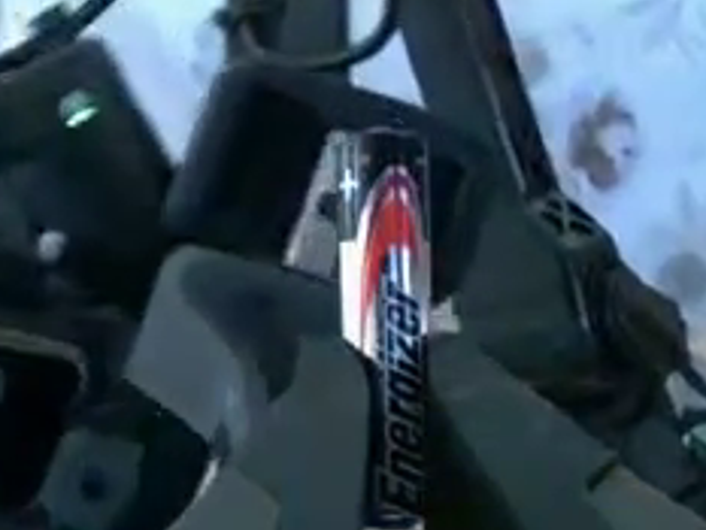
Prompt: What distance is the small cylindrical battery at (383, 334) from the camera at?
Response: ~4.0 inches.

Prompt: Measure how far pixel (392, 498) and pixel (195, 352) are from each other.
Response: ~3.8 inches.

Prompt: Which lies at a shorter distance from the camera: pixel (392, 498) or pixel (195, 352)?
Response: Pixel (392, 498).

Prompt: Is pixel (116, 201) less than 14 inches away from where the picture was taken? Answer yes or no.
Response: Yes.

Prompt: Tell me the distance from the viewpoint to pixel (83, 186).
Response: ~10.5 inches.

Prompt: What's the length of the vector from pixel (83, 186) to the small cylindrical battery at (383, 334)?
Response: ~7.2 inches.

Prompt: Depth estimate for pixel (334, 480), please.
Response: ~2.9 inches.

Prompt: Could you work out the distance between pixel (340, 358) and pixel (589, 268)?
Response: ~14.1 inches.

